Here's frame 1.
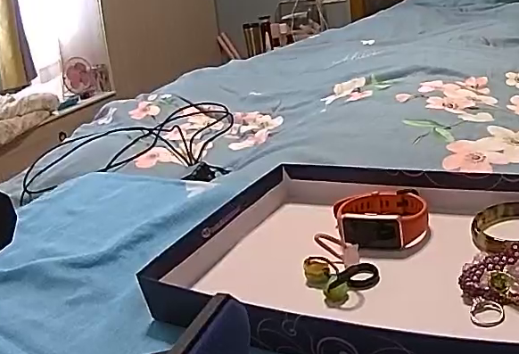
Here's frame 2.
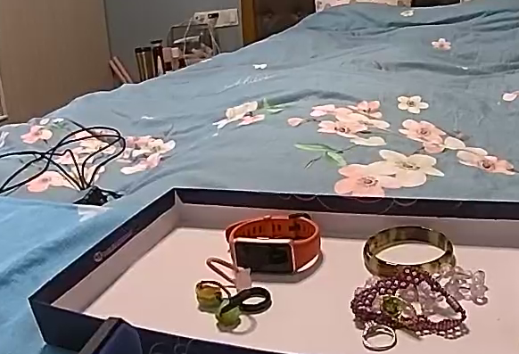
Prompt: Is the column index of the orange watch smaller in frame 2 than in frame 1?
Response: yes

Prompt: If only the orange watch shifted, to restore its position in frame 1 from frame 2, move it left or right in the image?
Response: right

